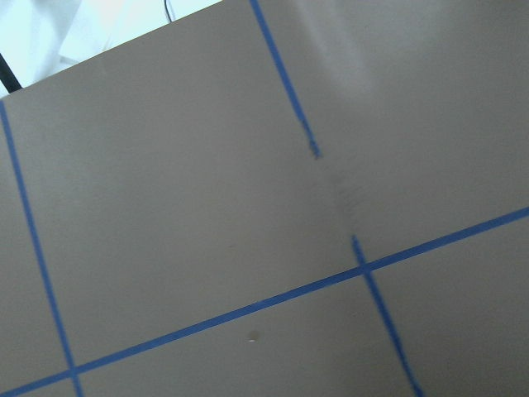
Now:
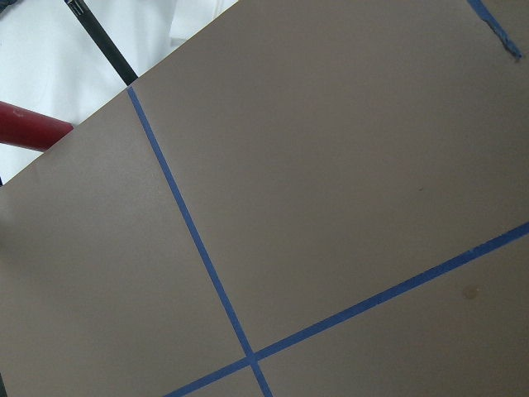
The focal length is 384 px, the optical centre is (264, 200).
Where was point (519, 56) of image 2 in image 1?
[318, 154]
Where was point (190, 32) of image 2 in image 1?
[78, 57]
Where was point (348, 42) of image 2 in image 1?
[197, 109]
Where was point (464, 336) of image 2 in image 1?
[242, 371]
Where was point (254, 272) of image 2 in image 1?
[86, 295]
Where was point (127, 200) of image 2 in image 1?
out of view
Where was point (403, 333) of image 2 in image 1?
[198, 363]
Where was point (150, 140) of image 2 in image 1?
[13, 157]
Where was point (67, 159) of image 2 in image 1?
out of view
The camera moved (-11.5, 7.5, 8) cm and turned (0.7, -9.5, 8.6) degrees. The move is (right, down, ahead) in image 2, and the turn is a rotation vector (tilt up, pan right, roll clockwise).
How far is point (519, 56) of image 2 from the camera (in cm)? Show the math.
Match in image 1: (318, 154)
Lens distortion: small
With the camera's turn undone = (318, 154) rotated by (-0.7, 9.5, -8.6) degrees = (377, 144)
Shift in x = 377 - 519 = -142 px
Pixels from centre = 377 - 264 = 113 px
Depth = (focal length × move right - pixels from centre × move ahead) / shift = (384 × (-11.5) - 113 × 8) / (-142) = (-4416 - 904) / (-142) = -5320 / (-142) = 37.5 cm
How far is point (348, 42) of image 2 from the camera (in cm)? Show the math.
Match in image 1: (197, 109)
Lens distortion: small
With the camera's turn undone = (197, 109) rotated by (-0.7, 9.5, -8.6) degrees = (249, 122)
Shift in x = 249 - 348 = -99 px
Pixels from centre = 249 - 264 = -15 px
Depth = (focal length × move right - pixels from centre × move ahead) / shift = (384 × (-11.5) - (-15) × 8) / (-99) = (-4416 - (-120)) / (-99) = -4296 / (-99) = 43.4 cm
